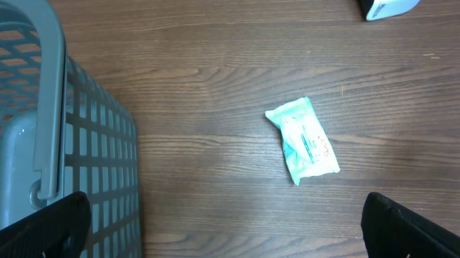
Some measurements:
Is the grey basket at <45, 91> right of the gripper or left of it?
Left, that's it.
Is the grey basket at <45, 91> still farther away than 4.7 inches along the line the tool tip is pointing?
Nope.
